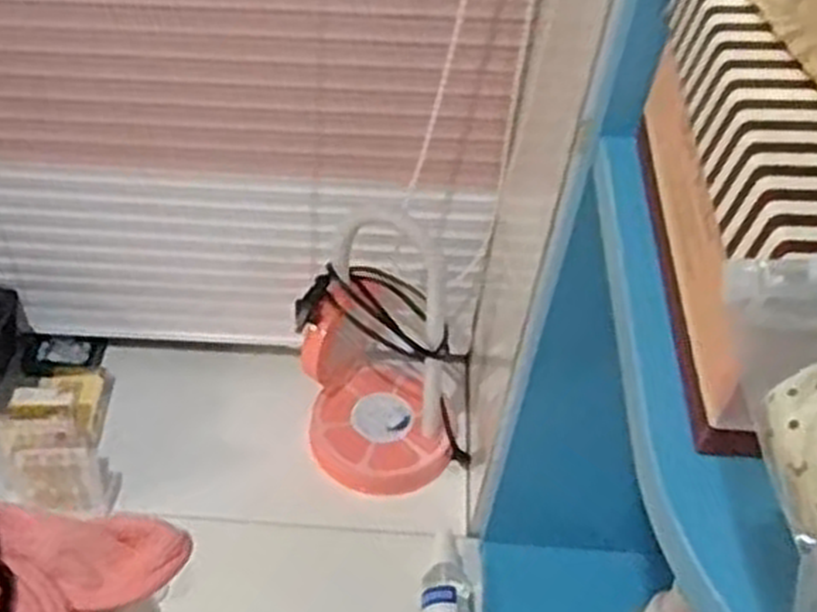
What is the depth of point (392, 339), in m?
0.734
